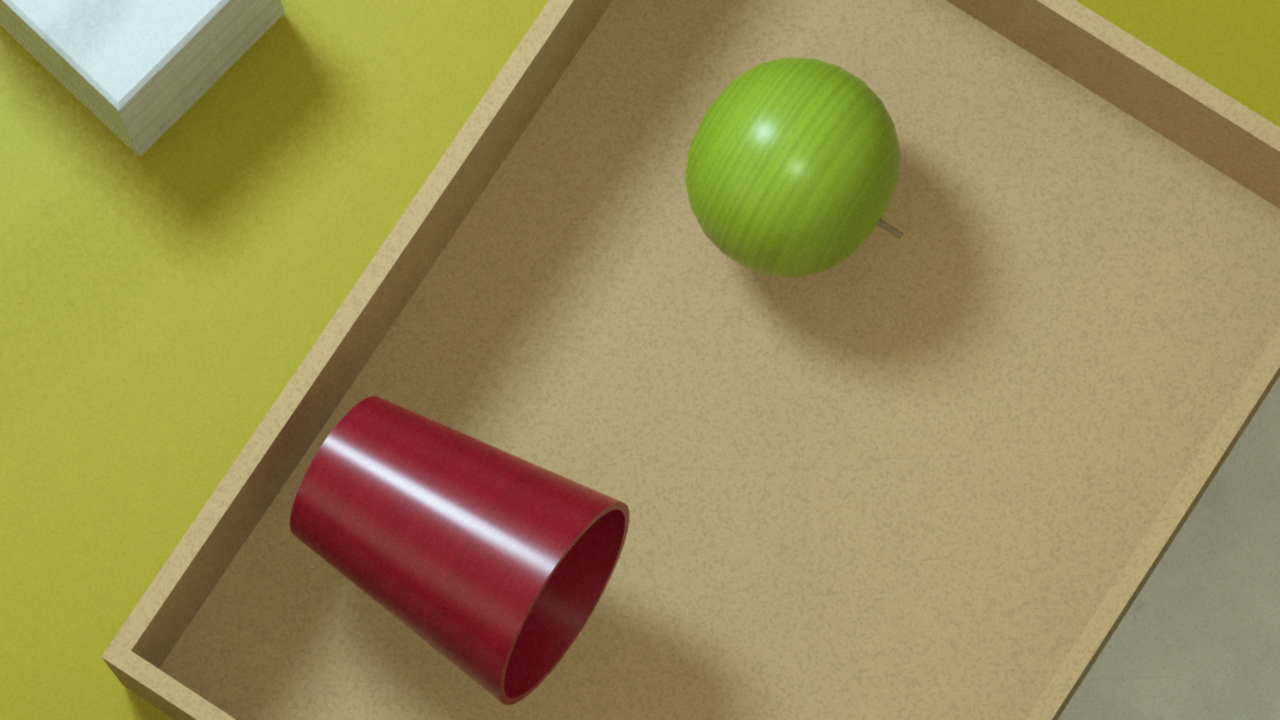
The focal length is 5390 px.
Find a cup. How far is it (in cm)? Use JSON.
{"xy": [461, 541], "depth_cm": 192.6}
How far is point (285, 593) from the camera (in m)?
2.03
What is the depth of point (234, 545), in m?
2.02
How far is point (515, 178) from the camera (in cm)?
205.8
